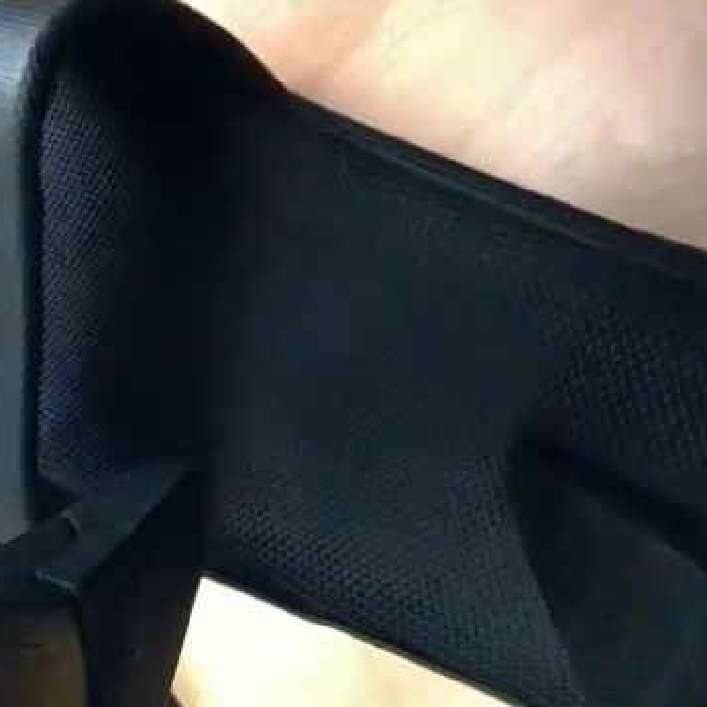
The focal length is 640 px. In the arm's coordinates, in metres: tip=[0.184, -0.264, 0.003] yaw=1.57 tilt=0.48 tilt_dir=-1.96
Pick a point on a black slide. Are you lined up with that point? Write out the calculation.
Black slide: pixel (376, 354)
Where the gripper would land: (380, 469)
Gap right in the picture ~ -0.001 m
Gap up in the picture ~ 0.021 m
Picture right, in the arm's axes = (cos(yaw), sin(yaw)) = (cos(1.57), sin(1.57)) = (0.001, 1.000)
Picture up, in the arm's axes = (-sin(yaw), cos(yaw)) = (-1.000, 0.001)
Move = gap right * picture right + gap up * picture up = -0.001 * (0.001, 1.000) + 0.021 * (-1.000, 0.001) = (-0.021, -0.001) m
Goal = tip + move = (0.184, -0.264) + (-0.021, -0.001) = (0.163, -0.265) m
Length of the move = sqrt((-0.021)**2 + (-0.001)**2) = 0.021 m
Lined up (within 0.02 m)? 0.021 >= 0.02, so no
